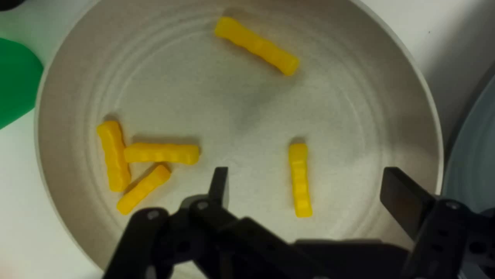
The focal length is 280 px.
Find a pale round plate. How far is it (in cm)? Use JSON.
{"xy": [145, 71], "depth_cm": 19.0}
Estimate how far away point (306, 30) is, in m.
0.166
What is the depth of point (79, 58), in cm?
17.4
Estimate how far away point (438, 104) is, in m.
0.179
